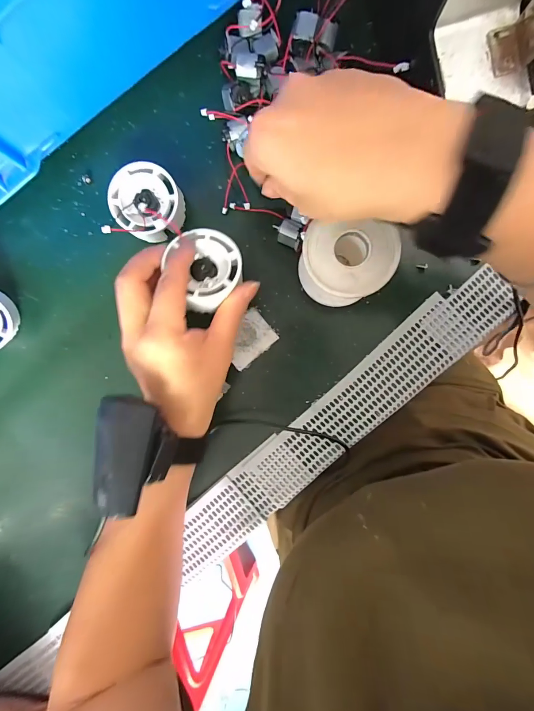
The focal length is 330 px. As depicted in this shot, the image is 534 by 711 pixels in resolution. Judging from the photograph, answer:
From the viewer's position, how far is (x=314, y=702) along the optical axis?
145mm

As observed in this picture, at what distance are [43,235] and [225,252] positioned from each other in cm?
18.0

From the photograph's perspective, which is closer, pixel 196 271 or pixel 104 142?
pixel 196 271

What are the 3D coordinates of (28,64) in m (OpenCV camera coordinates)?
(-0.156, -0.190, 0.217)

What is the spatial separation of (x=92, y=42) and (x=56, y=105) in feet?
0.16

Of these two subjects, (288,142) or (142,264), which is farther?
(142,264)

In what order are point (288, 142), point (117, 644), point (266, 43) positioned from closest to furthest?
point (288, 142)
point (117, 644)
point (266, 43)

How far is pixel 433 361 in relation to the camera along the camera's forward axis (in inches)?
11.11

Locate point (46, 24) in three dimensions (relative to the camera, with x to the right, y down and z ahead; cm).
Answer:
(-14.1, -21.1, 21.3)

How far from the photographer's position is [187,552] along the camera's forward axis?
0.985ft

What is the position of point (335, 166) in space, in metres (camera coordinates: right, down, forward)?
(0.031, -0.086, 0.151)

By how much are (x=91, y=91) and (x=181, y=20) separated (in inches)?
3.33

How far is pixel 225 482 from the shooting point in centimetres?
30.1

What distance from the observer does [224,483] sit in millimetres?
301

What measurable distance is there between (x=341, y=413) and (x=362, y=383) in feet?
0.10

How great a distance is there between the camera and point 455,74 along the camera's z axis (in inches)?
7.71

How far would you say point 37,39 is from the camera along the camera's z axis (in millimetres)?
214

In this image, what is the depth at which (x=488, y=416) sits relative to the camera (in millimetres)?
329

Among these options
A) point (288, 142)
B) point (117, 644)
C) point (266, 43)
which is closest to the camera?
point (288, 142)

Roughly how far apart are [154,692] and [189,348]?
22.6 cm

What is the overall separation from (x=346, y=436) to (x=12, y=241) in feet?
1.11

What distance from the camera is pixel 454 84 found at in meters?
0.20

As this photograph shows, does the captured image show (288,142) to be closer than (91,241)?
Yes
